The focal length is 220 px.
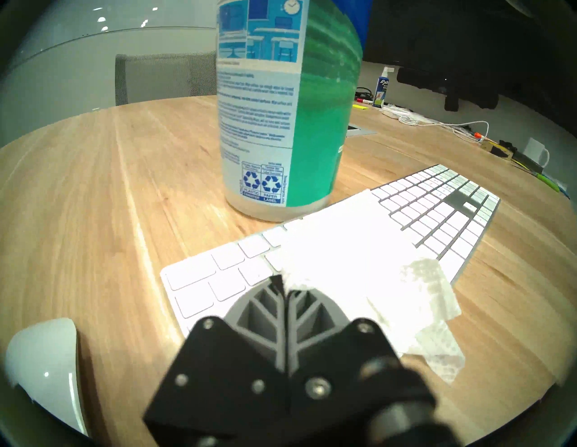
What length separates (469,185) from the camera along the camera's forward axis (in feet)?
0.956

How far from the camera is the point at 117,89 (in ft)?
2.383

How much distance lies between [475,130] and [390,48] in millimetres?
555

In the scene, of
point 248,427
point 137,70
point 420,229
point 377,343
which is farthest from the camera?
point 137,70

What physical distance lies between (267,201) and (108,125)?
469mm

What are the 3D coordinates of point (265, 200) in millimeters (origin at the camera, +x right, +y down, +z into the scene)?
(-16, -16, 170)

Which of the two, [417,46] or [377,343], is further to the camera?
[417,46]

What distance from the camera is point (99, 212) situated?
0.570 ft

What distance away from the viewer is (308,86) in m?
0.124

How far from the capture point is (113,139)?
0.329 metres

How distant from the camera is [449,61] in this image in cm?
73.6

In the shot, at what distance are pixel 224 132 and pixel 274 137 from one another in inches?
1.77

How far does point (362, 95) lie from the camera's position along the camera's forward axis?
1205 millimetres

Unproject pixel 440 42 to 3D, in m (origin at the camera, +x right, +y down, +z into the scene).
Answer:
(0.649, -0.759, 0.729)

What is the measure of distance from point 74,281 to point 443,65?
124.4 centimetres

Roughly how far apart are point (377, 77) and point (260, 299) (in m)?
1.455

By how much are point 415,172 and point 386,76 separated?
909 millimetres

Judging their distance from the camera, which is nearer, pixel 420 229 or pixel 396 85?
pixel 420 229

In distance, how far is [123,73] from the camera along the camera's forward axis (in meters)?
0.714

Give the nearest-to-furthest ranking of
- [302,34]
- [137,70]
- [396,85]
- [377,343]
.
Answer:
[377,343]
[302,34]
[137,70]
[396,85]

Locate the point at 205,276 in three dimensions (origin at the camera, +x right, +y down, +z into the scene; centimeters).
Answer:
(-4.7, 3.2, 12.3)

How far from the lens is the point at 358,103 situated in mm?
1053

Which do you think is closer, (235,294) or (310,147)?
(235,294)
